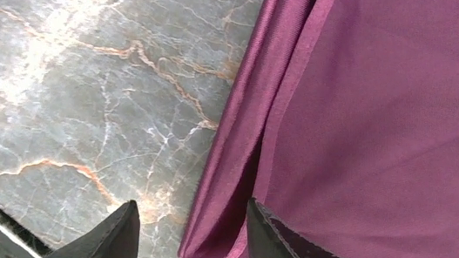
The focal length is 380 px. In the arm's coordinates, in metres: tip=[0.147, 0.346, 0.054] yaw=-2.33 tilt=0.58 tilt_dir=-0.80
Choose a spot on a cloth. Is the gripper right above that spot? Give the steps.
Cloth: at (392, 133)
Spot straight below the gripper: (191, 173)
Error right in the image: about 0.100 m
Error up in the image: about 0.021 m
Image right, in the arm's axes = (cos(yaw), sin(yaw)) = (cos(-2.33), sin(-2.33)) = (-0.688, -0.725)
Image up, in the arm's axes = (-sin(yaw), cos(yaw)) = (0.725, -0.688)
Move = error right * image right + error up * image up = 0.100 * (-0.688, -0.725) + 0.021 * (0.725, -0.688) = (-0.054, -0.087) m
New position = tip + move = (0.147, 0.346) + (-0.054, -0.087) = (0.093, 0.259) m
Distance to move = sqrt((-0.054)^2 + (-0.087)^2) = 0.102 m
Lined up (within 0.02 m)? 0.102 >= 0.02, so no
